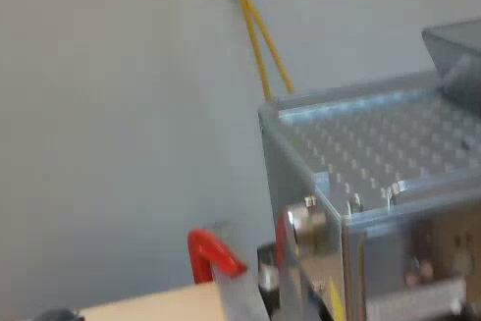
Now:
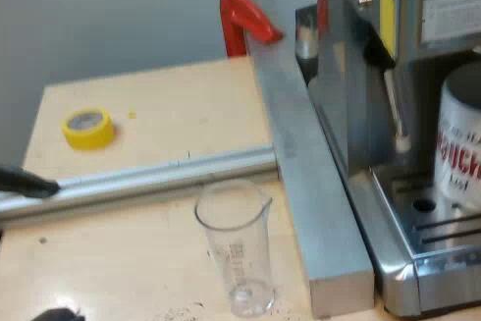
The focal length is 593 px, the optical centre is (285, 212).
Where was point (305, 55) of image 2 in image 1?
[267, 285]
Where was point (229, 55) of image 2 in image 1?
[196, 281]
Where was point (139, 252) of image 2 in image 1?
out of view
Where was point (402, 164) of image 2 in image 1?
out of view
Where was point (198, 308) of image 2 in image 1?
out of view
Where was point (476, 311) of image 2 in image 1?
out of view
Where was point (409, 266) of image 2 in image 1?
out of view
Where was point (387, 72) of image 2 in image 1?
out of view
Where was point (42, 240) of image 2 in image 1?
out of view
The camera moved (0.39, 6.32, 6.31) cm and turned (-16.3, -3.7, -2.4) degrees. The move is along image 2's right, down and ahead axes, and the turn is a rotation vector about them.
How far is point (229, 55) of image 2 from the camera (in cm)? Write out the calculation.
In image 1: (196, 281)
Lens distortion: small
Corrected for the turn = (196, 281) rotated by (16.3, 3.7, 2.4) degrees = (235, 108)
Parallax in y = 108 - 55 = 53 px
Pixels from centre = 108 - 212 = -104 px
Depth = (focal length * move down - pixels from centre * move ahead) / parallax = (593 * 6.32 - (-104) * 6.31) / 53 = (3747.76 - (-656.24)) / 53 = 4404 / 53 = 83.1 cm
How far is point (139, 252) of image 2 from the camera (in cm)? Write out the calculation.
In image 1: out of view, so can't triangulate
Estimated depth ~ 56.7 cm
